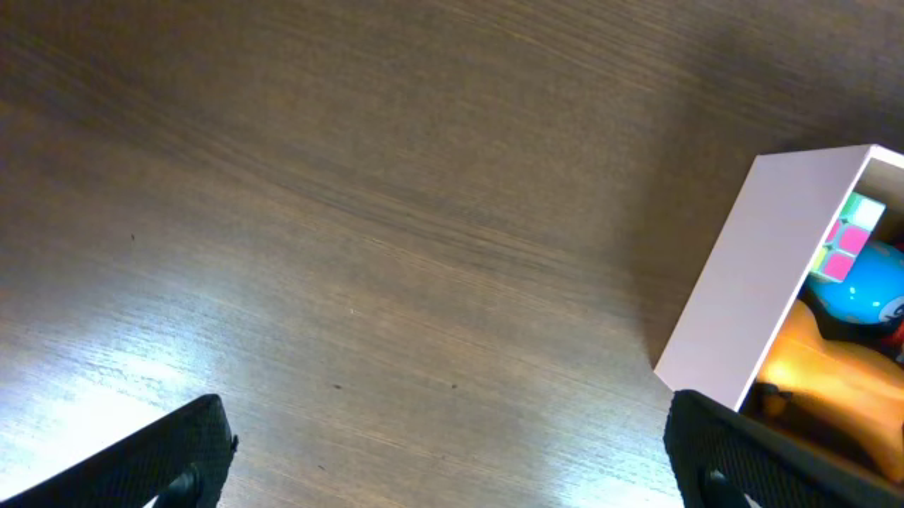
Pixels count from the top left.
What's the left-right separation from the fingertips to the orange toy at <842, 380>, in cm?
Roughly 25.9 cm to the right.
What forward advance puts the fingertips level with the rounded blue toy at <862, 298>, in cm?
19.3 cm from the fingertips.
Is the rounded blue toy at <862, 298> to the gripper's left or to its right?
Right for the rounded blue toy at <862, 298>.
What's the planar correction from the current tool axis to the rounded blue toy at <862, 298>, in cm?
Move the gripper 27.6 cm to the right and 8.9 cm down.
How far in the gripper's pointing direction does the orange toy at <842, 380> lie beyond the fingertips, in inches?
About 6.5 in, forward only.
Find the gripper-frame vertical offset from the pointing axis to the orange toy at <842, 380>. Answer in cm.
The TCP, moving up or down in the gripper's frame to center on the orange toy at <842, 380>, needs to go 13.6 cm down.
